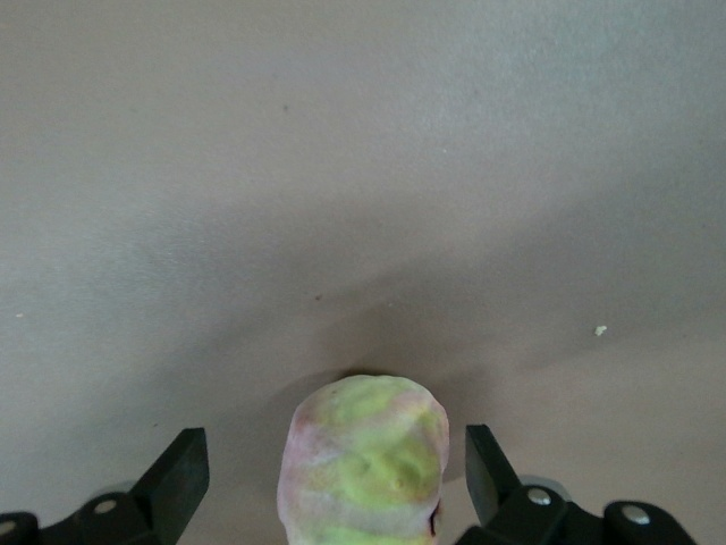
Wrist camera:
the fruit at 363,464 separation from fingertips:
0.017 m
